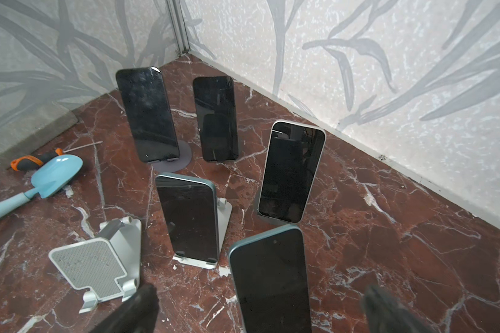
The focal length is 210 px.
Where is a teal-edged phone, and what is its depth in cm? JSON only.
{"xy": [266, 257], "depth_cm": 18.7}
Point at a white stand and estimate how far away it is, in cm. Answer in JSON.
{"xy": [223, 206], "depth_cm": 36.8}
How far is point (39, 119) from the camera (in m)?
0.452
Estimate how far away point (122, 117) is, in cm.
51.0
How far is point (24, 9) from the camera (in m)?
0.442
